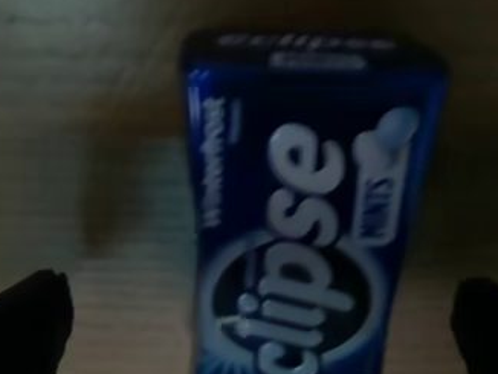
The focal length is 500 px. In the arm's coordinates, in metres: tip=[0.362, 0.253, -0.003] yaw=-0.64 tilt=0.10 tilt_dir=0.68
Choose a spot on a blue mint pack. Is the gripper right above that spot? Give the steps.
Blue mint pack: pixel (309, 225)
Spot straight below the gripper: (269, 275)
Offset right in the picture ≈ 0.006 m
Offset up in the picture ≈ 0.024 m
Picture right, in the arm's axes = (cos(yaw), sin(yaw)) = (cos(-0.64), sin(-0.64)) = (0.802, -0.597)
Picture up, in the arm's axes = (-sin(yaw), cos(yaw)) = (0.597, 0.802)
Move = offset right * picture right + offset up * picture up = 0.006 * (0.802, -0.597) + 0.024 * (0.597, 0.802) = (0.019, 0.016) m
Target = tip + move = (0.362, 0.253) + (0.019, 0.016) = (0.381, 0.269) m
Length of the move = sqrt(0.019^2 + 0.016^2) = 0.025 m
Lined up (within 0.02 m)? 0.025 >= 0.02, so no
